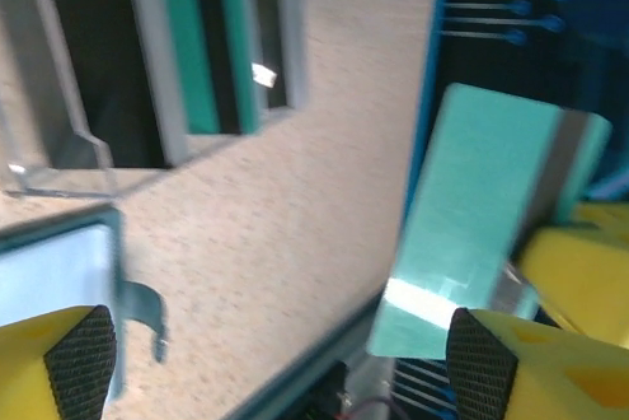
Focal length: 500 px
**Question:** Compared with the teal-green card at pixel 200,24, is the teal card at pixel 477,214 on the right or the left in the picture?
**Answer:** right

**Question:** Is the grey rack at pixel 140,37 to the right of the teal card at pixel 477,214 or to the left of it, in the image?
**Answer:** left

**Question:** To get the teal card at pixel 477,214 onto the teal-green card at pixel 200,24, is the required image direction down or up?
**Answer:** up

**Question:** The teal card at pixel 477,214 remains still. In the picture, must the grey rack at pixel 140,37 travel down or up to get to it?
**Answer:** down

